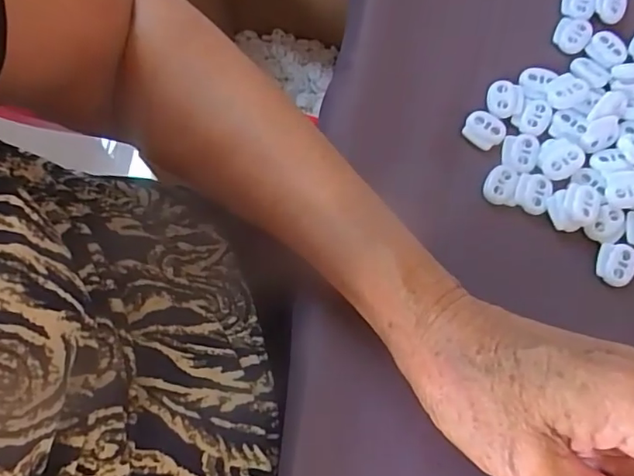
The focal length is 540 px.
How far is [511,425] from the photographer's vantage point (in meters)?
0.187

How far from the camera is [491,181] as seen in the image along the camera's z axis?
0.954 ft

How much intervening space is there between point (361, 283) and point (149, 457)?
12.0 centimetres

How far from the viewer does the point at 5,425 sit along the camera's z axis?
0.162m

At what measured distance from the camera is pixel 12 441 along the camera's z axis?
0.165 m

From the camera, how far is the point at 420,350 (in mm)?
204

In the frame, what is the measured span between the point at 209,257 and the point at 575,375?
0.201 metres

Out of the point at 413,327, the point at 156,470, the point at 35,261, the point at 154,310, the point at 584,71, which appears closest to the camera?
the point at 35,261

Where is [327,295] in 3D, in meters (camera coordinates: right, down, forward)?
(0.005, 0.029, 0.271)

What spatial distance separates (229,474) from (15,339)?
0.438 feet

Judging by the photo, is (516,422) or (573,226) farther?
(573,226)

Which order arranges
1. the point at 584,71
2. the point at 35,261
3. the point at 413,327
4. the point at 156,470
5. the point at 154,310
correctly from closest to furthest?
the point at 35,261 → the point at 413,327 → the point at 156,470 → the point at 154,310 → the point at 584,71

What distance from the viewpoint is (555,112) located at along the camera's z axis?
0.989 feet

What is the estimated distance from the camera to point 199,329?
0.276 metres

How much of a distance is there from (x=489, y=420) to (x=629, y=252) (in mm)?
144

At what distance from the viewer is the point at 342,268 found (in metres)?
0.228

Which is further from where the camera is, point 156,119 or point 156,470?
point 156,119

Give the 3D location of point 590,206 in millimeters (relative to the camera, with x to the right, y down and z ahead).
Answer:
(140, -16, 279)

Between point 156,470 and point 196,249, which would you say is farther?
point 196,249

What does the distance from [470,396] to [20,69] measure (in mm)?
219

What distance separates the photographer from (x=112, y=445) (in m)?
0.214

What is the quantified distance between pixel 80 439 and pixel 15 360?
0.048 metres

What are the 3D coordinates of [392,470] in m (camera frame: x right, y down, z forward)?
(0.037, 0.114, 0.260)
